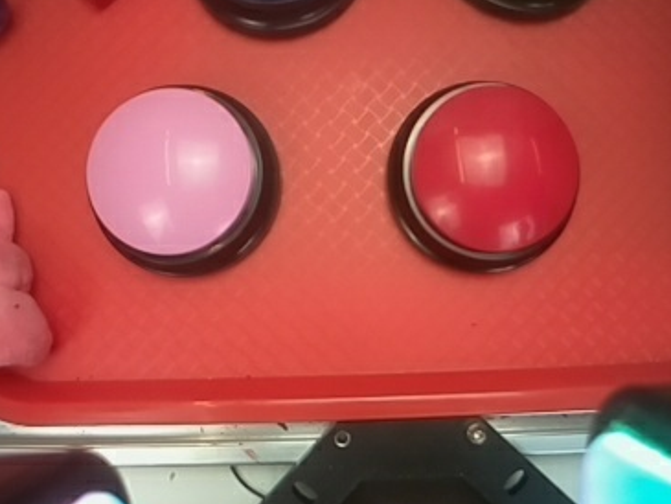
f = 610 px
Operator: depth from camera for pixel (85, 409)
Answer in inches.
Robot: The camera is 10.6 inches from pixel (85, 409).
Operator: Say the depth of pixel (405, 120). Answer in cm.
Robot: Around 28.7 centimetres.
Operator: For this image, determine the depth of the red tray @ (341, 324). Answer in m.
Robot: Maybe 0.282 metres.
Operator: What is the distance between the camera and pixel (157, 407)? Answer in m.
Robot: Roughly 0.270 metres.
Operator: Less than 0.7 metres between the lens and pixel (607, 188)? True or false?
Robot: True
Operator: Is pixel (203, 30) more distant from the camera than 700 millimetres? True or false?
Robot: False
